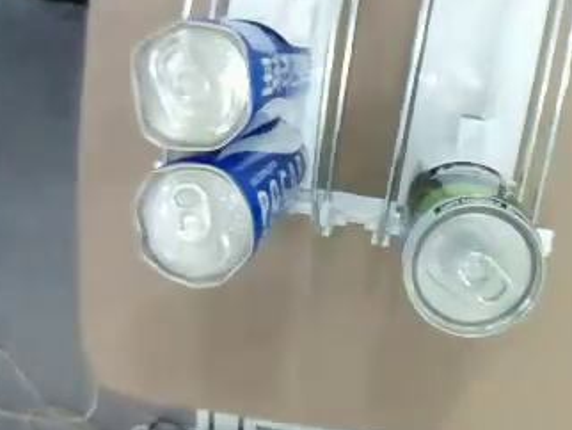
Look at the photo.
[request] In the actual world, the blue cans at (199, 219) are how far from the dark can at (473, 270)? Tell me briefly.
[reply] 4.3 in or so.
[request] depth check: point (11, 317) vs the dark can at (473, 270), which is farther
Answer in a sentence.
[reply] Point (11, 317) is deeper.
[request] what depth is point (389, 127) at
Tell me briefly.
[reply] Roughly 14.6 in from the viewpoint.
[request] need distance point (288, 413) to point (359, 310)
Tell me briefly.
[reply] Straight line: 3.7 in.
[request] Depth of the blue cans at (199, 219) from the viewer? Tell me briefly.
[reply] Looks like 10.1 in.
